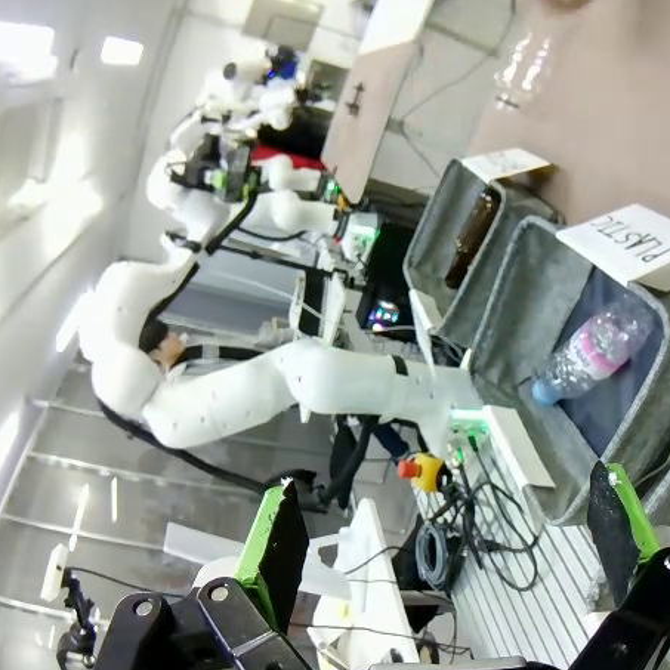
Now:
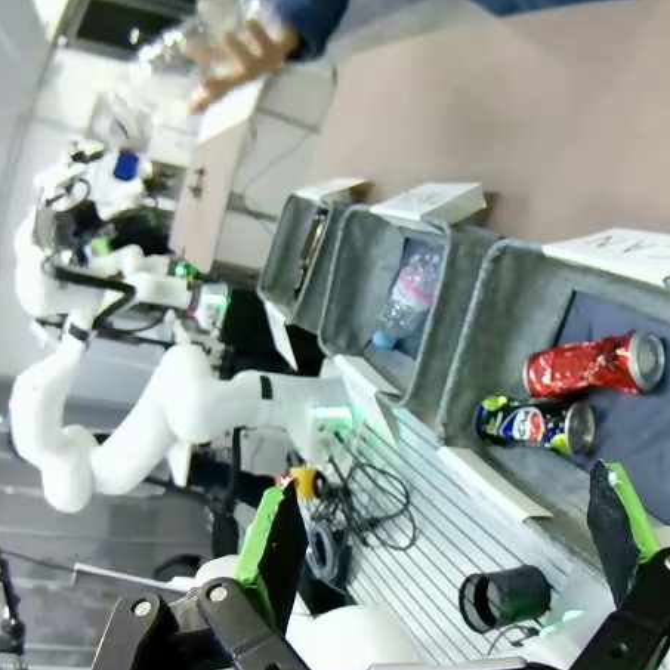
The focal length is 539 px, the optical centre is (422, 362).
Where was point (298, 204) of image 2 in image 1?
[461, 173]
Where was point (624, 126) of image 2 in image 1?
out of view
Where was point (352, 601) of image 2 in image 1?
[451, 611]
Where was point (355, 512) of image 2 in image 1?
[475, 528]
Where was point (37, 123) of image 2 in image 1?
[191, 19]
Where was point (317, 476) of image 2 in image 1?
[442, 471]
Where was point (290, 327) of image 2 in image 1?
[435, 337]
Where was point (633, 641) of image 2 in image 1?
on the gripper
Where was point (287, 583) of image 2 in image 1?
on the gripper
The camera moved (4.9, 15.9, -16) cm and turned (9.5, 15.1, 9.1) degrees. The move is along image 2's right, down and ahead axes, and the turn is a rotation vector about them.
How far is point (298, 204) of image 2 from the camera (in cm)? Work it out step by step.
In image 1: (461, 173)
Lens distortion: too large to triangulate
Estimated depth ~ 104.9 cm
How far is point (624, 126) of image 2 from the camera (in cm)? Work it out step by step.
In image 1: out of view, so can't triangulate
Estimated depth ~ 50.7 cm
